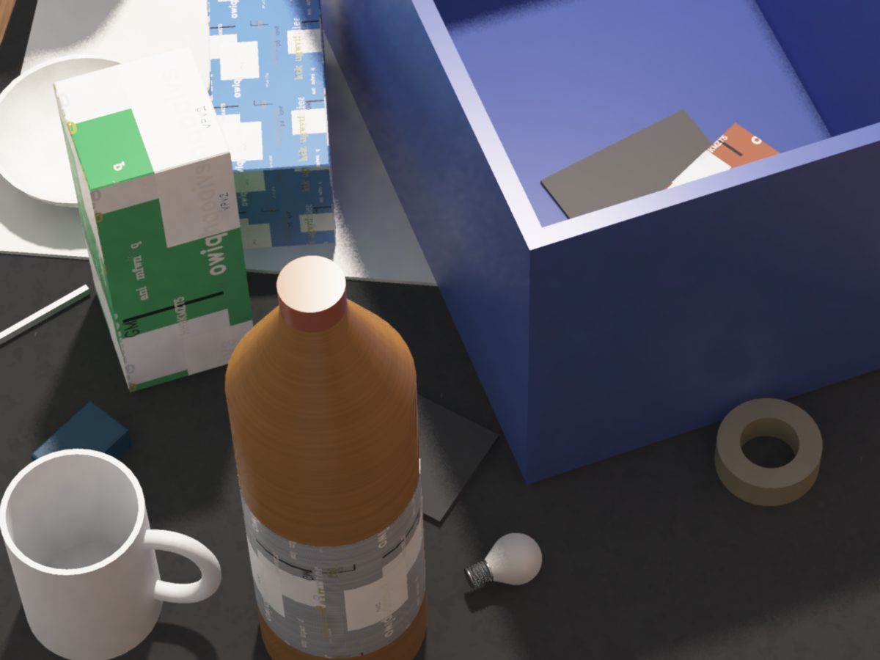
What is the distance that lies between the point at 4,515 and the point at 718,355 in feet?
1.250

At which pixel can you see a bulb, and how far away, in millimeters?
[507,562], 1514 millimeters

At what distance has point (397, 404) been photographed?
51.75 inches

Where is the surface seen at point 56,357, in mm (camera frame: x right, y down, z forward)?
(-215, 15, 1619)

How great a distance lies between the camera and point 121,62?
169.3cm

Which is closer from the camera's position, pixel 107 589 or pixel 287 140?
pixel 107 589

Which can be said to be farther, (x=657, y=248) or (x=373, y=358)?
(x=657, y=248)

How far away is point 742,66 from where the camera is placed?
171.7cm

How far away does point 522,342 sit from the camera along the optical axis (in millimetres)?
1462

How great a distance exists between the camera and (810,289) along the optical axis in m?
1.505

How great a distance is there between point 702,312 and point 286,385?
283mm

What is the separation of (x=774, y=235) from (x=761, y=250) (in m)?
0.011

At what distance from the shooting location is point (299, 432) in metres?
1.300

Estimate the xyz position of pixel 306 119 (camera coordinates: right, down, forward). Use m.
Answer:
(-0.074, -0.117, 1.610)

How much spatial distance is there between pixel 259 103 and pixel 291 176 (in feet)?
0.161

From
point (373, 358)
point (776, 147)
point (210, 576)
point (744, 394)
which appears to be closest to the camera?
point (373, 358)

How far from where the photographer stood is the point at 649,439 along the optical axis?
1573 millimetres

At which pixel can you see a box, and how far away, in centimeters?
[158,215], 147.9 centimeters

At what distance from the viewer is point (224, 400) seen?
1.601 meters
